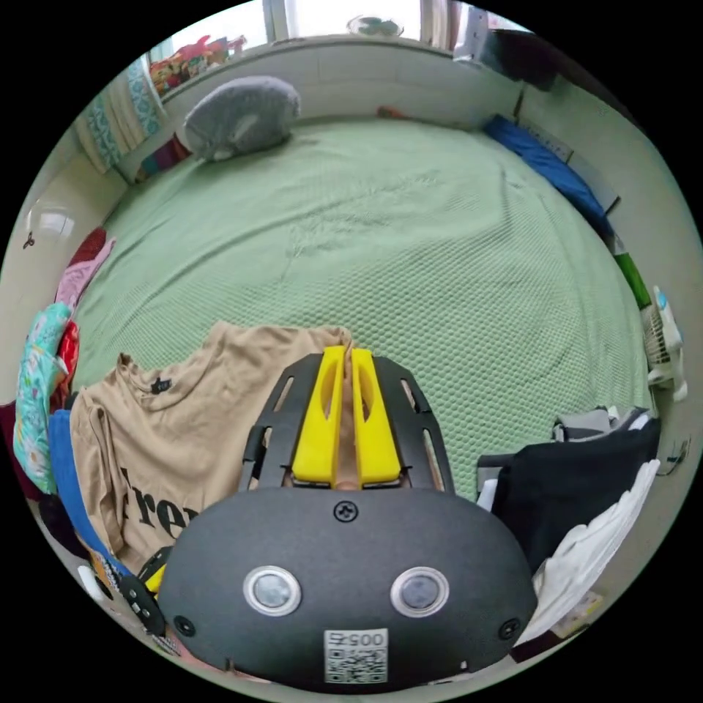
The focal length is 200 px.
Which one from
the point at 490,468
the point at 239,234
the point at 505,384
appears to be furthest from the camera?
the point at 239,234

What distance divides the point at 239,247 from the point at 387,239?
0.788ft

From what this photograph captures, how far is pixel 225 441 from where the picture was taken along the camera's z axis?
19.4 centimetres

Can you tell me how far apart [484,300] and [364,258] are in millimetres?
166

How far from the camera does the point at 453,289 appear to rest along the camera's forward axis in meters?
0.23

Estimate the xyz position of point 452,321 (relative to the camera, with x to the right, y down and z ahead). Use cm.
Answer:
(11.6, -3.9, 22.0)

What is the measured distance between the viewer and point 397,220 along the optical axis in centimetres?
28.8

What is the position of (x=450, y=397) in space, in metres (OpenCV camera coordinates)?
(0.101, 0.044, 0.196)

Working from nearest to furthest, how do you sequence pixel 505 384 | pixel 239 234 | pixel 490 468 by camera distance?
1. pixel 490 468
2. pixel 505 384
3. pixel 239 234

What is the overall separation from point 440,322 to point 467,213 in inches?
10.21

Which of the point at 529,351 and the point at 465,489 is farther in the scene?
the point at 529,351

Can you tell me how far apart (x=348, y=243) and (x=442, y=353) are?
19.7 centimetres

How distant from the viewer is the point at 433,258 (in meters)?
0.24

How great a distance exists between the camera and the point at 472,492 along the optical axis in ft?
0.54

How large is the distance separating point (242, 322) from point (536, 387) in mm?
377

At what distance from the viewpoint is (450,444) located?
0.18m

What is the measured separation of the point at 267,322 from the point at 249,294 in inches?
2.32

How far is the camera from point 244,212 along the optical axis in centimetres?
32.0

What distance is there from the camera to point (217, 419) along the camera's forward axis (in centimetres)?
20.1

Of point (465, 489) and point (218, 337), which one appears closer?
point (465, 489)

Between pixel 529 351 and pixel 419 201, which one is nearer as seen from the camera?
pixel 529 351

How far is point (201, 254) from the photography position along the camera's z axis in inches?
11.11

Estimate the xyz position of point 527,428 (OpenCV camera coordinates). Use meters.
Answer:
(0.202, 0.085, 0.176)
